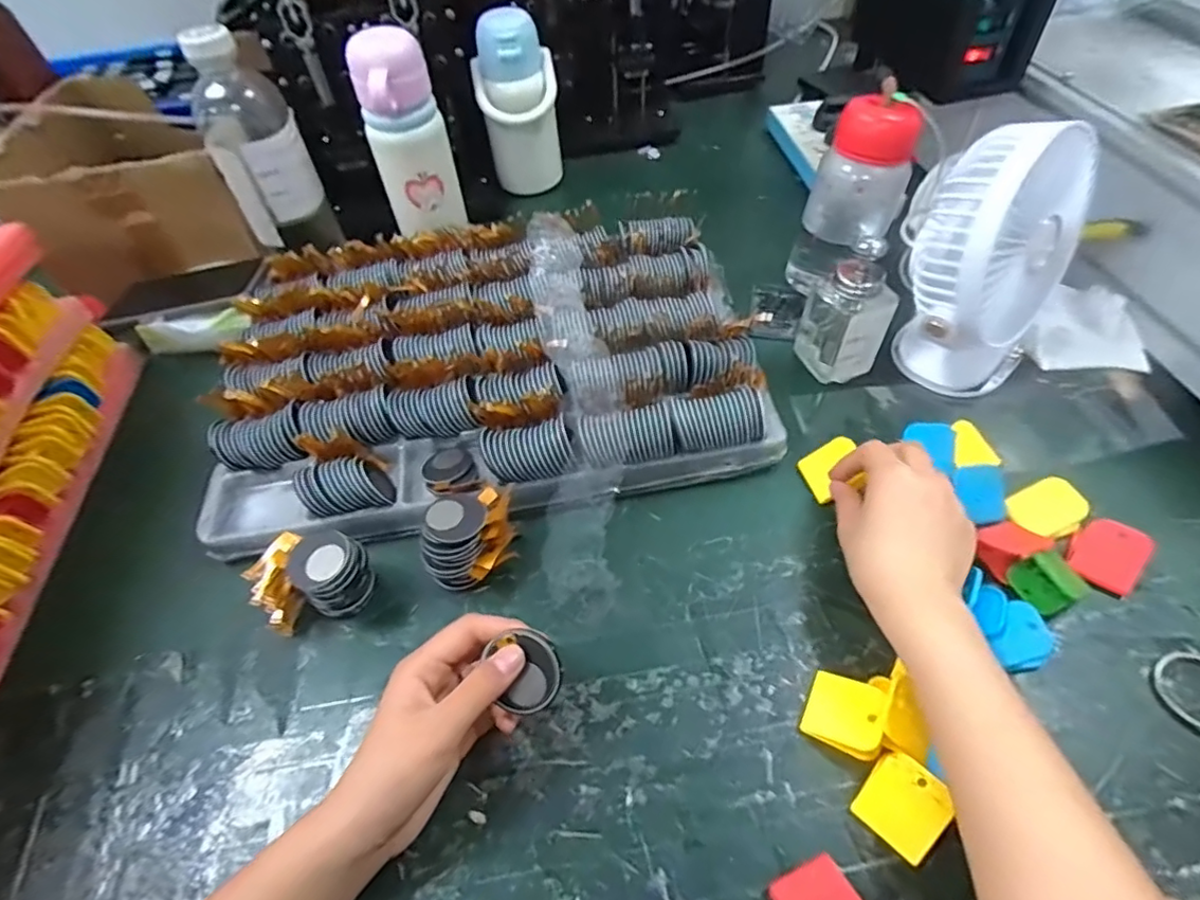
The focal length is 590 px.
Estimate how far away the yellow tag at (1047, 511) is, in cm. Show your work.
Opposite edges: (1005, 507), (1090, 507)
Actual span: about 6.0 cm
Apparent span = 1090 - 1005 = 85 px
Distance from the camera = focal length * actual span / apparent span = 590 * 6.0 / 85 = 41.6 cm
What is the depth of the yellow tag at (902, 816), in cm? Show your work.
Opposite edges: (869, 772), (942, 834)
Actual span: about 5.1 cm
Apparent span = sqrt((942 - 869)^2 + (834 - 772)^2) = 96 px
Distance from the camera = focal length * actual span / apparent span = 590 * 5.1 / 96 = 31.3 cm
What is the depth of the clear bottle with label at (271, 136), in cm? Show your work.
Opposite edges: (196, 26), (321, 249)
Actual span: about 24.1 cm
Apparent span = sqrt((321 - 196)^2 + (249 - 26)^2) = 256 px
Distance from the camera = focal length * actual span / apparent span = 590 * 24.1 / 256 = 55.5 cm
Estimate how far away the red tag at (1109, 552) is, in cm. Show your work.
Opposite edges: (1071, 537), (1143, 573)
Actual span: about 5.4 cm
Apparent span = sqrt((1143 - 1071)^2 + (573 - 537)^2) = 80 px
Distance from the camera = focal length * actual span / apparent span = 590 * 5.4 / 80 = 39.8 cm
